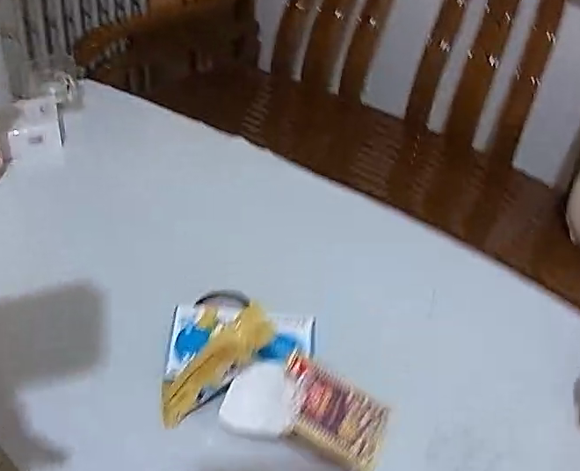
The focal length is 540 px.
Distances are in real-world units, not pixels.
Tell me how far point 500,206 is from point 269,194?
0.71 m

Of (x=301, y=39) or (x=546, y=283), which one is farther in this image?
(x=301, y=39)

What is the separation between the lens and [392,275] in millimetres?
543

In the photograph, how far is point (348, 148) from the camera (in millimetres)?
1324

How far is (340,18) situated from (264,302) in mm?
1262

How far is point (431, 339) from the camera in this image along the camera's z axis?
0.47m

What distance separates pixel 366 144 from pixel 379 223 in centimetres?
76.9

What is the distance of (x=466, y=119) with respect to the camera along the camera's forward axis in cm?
133.1

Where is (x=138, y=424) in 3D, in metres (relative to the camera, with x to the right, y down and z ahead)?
(-0.114, 0.140, 0.377)

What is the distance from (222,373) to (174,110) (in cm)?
122.8

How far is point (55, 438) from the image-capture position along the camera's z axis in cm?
35.9

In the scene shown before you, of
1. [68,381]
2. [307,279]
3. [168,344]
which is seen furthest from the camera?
[307,279]

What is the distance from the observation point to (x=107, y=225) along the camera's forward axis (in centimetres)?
58.1

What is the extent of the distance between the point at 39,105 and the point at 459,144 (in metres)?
1.02

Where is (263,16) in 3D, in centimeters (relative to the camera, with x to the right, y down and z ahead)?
(-7.4, -73.8, 170.3)

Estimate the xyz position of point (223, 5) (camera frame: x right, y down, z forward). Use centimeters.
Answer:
(-18.4, -71.5, 155.0)

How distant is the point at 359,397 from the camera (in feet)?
1.24

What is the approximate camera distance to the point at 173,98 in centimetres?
154.7

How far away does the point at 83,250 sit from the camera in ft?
1.78

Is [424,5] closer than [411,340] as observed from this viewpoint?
No

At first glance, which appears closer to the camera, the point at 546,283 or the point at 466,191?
the point at 546,283

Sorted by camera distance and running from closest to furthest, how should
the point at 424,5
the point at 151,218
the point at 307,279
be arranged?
the point at 307,279 → the point at 151,218 → the point at 424,5

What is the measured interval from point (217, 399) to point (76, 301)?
0.18 metres
